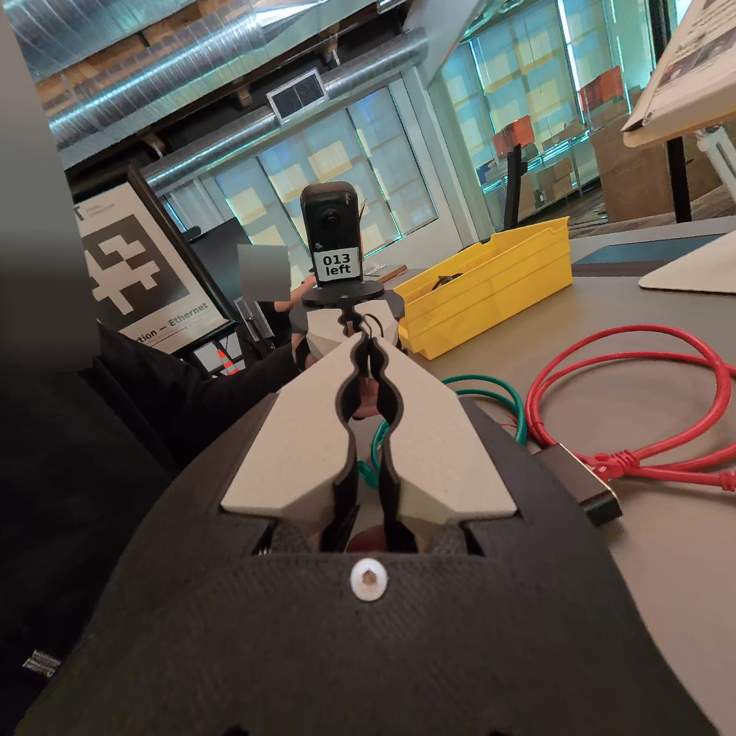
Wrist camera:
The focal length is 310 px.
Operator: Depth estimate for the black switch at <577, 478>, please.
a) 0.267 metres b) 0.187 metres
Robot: b) 0.187 metres
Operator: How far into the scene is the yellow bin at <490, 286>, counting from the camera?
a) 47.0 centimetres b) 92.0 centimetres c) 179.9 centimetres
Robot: a) 47.0 centimetres
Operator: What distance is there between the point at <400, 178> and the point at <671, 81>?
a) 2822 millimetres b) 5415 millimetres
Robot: b) 5415 millimetres
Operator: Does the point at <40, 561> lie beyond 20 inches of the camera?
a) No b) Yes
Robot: a) No
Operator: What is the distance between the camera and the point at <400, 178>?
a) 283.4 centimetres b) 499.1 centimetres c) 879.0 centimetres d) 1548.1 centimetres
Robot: b) 499.1 centimetres
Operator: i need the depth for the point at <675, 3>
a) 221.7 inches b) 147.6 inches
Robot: b) 147.6 inches
